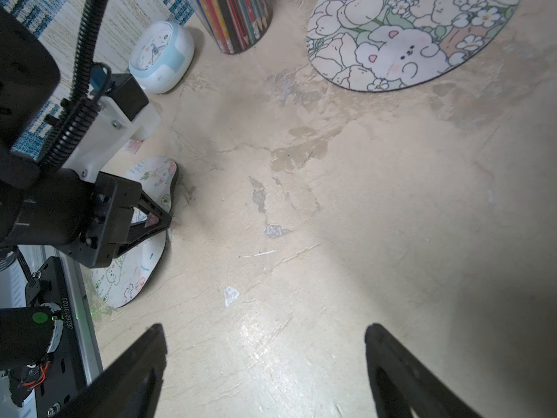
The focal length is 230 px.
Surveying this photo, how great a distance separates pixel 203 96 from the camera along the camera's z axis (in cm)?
31.2

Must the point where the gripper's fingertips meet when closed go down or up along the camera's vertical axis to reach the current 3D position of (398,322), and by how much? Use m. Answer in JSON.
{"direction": "down", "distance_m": 0.024}

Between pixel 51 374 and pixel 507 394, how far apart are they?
433 mm

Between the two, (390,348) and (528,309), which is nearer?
(390,348)

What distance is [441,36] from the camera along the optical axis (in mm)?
211

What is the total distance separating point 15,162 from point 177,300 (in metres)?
0.170

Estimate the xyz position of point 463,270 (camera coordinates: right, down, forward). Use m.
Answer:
(0.124, 0.038, 0.166)

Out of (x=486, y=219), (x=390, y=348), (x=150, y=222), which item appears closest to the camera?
(x=390, y=348)

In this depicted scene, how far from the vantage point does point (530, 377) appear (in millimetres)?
143

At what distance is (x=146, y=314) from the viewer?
0.828 feet

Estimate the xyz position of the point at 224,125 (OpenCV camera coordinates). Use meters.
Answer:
(-0.066, -0.094, 0.281)

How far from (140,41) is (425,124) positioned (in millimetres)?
401

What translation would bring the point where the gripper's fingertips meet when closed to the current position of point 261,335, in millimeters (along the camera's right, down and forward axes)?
(-11, 51, 106)

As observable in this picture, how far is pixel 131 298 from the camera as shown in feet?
0.860

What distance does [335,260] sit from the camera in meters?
0.197

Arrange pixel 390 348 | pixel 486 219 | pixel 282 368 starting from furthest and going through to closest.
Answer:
1. pixel 282 368
2. pixel 486 219
3. pixel 390 348

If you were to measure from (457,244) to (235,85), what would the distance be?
0.275 meters

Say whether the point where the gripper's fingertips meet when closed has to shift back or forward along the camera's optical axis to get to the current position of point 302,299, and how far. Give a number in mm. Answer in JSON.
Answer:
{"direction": "forward", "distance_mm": 102}

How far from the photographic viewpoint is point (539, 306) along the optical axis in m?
0.149

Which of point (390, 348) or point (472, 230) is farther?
point (472, 230)

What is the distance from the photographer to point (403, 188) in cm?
19.2

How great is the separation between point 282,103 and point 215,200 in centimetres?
12.4

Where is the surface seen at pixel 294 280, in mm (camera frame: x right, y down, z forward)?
(13, 57, 204)

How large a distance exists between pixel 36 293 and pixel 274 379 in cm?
35.5

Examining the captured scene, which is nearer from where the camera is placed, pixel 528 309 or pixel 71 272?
pixel 528 309

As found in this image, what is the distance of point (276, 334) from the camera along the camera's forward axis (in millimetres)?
197

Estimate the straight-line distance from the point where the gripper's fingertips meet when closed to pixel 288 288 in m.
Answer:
0.110
